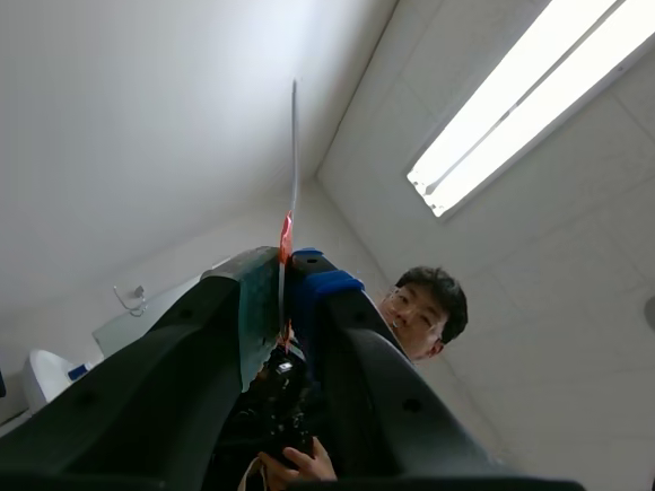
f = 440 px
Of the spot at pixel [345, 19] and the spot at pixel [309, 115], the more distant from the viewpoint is the spot at pixel [309, 115].
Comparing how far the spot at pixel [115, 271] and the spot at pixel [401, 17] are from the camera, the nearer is the spot at pixel [401, 17].
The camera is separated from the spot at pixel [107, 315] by 2.27 m.
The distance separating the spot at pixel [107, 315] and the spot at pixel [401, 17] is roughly 1.95 m.
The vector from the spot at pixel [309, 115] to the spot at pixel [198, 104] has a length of 0.60 m.
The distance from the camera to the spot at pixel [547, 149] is 1.37 m.
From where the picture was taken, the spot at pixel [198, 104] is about 1.49 m away.
